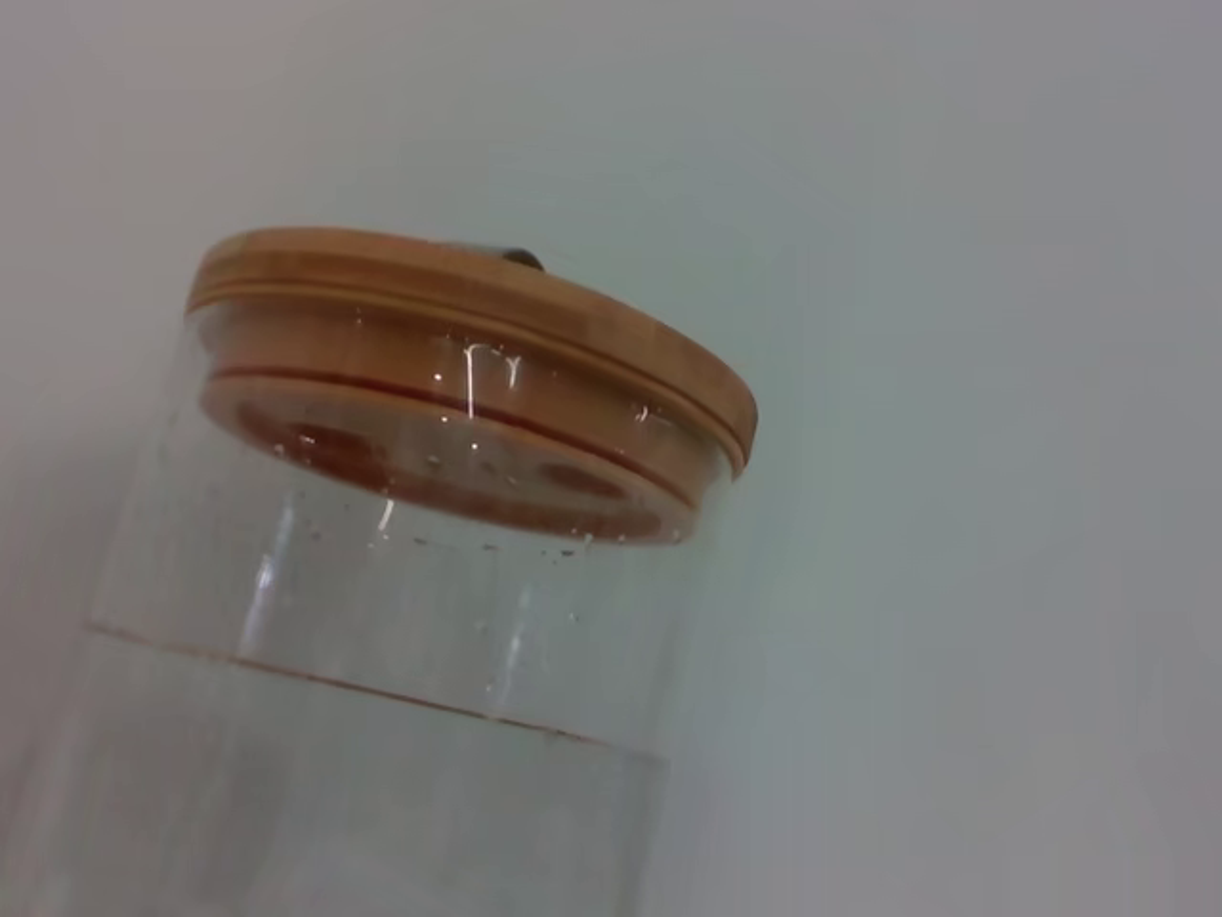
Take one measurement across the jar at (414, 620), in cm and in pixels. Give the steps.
Physical size ≈ 18.4 cm
Edge pixels: (113, 545), (669, 684)
Size in the image = √((669 − 113)² + (684 − 545)²) = 573 px
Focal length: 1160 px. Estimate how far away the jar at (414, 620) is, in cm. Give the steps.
Distance from the camera = focal length × physical size / size in the image = 1160 × 18.4 / 573 = 37.2 cm
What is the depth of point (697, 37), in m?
0.432
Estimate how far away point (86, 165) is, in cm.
37.5
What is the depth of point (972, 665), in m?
0.422
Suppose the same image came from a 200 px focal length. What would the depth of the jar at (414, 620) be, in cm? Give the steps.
Distance from the camera = focal length × physical size / size in the image = 200 × 18.4 / 573 = 6.4 cm
